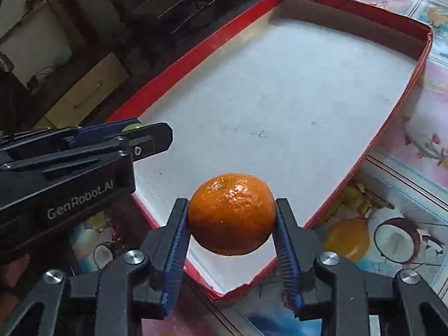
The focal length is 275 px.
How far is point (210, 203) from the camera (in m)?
0.105
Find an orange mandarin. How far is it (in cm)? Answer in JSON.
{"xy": [232, 213], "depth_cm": 10.2}
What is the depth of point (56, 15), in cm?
143.4
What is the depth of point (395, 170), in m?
0.168
